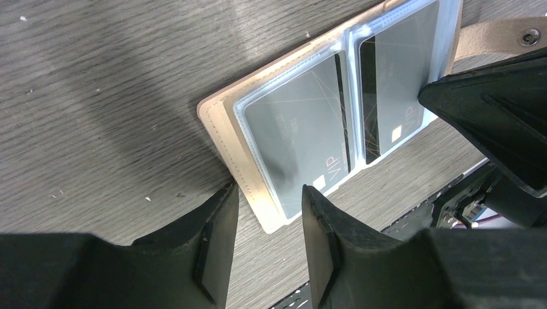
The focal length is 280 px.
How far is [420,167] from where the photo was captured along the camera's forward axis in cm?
24.8

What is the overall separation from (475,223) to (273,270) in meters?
0.297

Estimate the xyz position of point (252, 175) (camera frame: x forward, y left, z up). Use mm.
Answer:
(147, 11, -11)

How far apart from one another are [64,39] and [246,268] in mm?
168

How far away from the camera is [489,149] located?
14.8 centimetres

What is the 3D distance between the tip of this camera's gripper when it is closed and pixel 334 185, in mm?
55

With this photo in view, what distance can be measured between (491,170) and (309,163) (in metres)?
0.283

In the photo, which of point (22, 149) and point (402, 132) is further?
point (402, 132)

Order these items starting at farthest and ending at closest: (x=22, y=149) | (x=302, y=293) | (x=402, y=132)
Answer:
1. (x=302, y=293)
2. (x=402, y=132)
3. (x=22, y=149)

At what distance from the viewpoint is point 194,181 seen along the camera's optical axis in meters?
0.137

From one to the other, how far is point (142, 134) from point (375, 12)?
4.79 inches

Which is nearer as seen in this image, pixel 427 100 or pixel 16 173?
pixel 16 173

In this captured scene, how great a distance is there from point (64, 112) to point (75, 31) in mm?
28

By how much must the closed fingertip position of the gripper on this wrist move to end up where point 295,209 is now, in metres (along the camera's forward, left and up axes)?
(0.029, -0.017, -0.016)

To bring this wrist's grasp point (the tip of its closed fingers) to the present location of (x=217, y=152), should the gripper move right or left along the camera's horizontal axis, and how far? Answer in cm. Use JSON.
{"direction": "left", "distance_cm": 2.4}

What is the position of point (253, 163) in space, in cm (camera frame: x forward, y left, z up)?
(14.2, 1.0, -0.4)

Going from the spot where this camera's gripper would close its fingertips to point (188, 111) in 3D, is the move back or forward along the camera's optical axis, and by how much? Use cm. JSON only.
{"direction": "back", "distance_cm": 3.2}

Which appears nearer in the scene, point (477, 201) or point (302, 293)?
point (302, 293)

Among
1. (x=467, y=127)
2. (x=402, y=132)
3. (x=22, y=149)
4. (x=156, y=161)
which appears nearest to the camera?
(x=22, y=149)

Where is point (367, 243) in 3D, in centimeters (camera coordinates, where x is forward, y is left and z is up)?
(7.1, -2.4, -2.3)

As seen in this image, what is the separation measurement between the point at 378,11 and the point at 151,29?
0.106 metres

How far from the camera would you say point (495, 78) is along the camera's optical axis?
0.136m

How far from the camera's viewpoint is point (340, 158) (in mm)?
172

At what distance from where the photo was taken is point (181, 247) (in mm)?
64

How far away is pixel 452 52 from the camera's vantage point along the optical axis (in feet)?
0.566

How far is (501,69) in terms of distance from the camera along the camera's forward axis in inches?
5.31

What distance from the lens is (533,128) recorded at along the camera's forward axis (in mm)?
130
